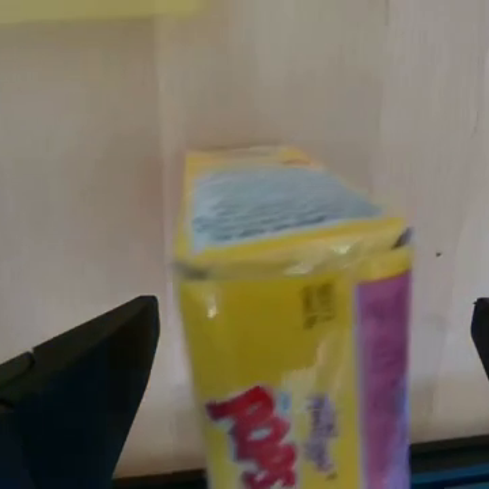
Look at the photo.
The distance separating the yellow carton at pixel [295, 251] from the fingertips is 4 cm.
